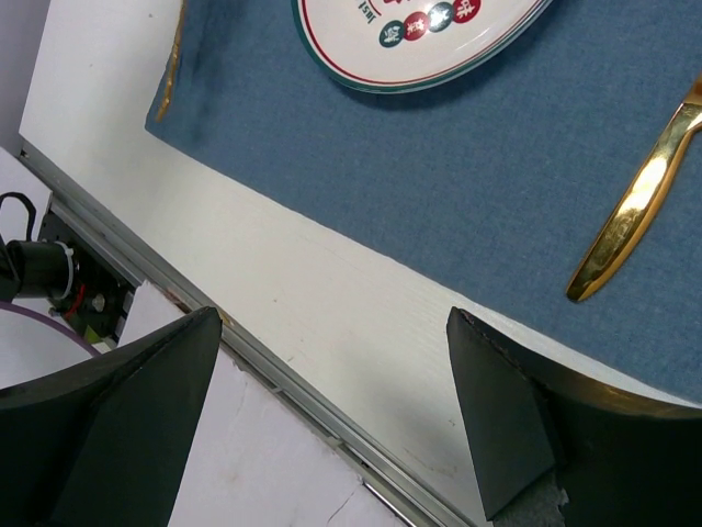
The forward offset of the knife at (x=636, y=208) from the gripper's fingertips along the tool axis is 73mm.
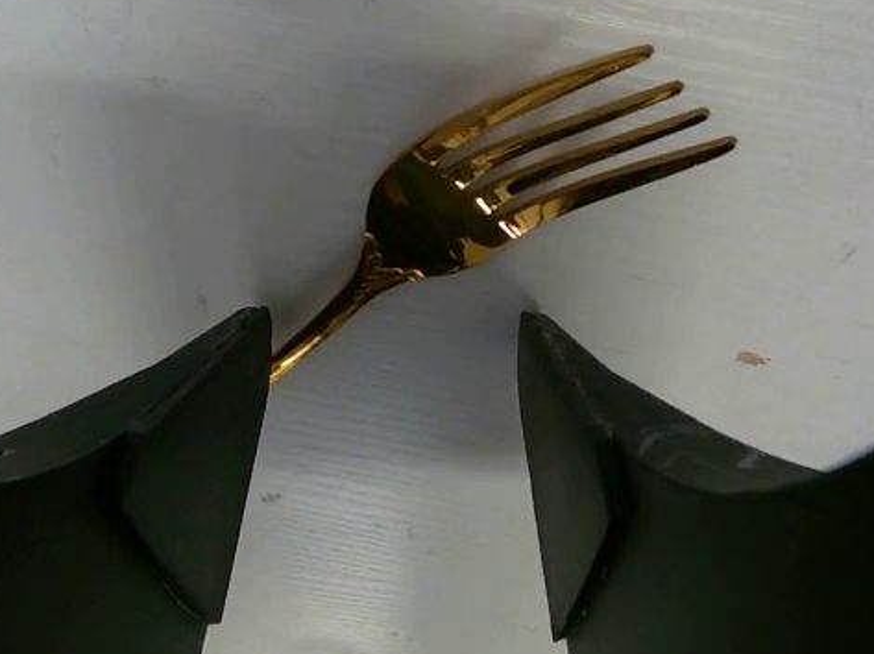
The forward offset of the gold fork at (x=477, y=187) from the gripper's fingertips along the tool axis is 8mm.
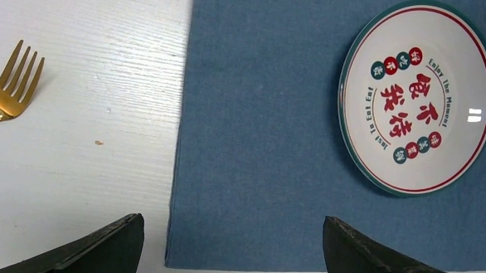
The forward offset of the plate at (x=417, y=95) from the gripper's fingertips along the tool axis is 220mm.
